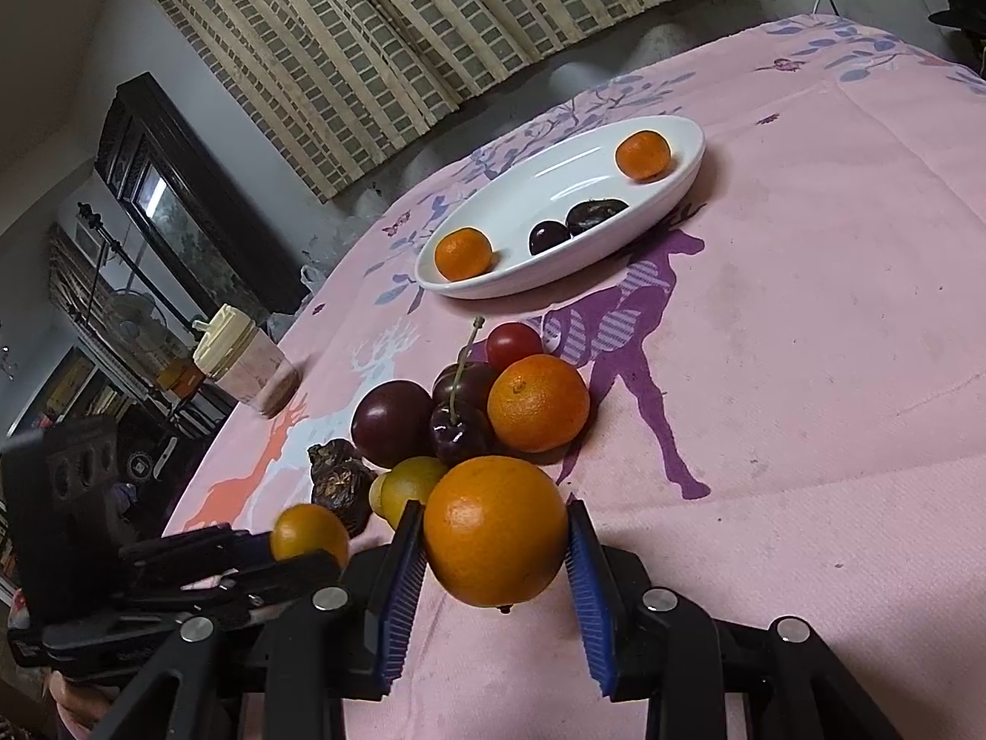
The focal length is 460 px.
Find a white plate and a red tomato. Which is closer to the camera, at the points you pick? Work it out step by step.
White plate: at (569, 172), depth ≈ 39.8 cm
Red tomato: at (512, 339), depth ≈ 23.2 cm
Depths: 23.2 < 39.8
Closer to the camera: red tomato
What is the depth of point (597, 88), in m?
0.593
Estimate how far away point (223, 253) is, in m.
1.482
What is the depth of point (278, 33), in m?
0.925
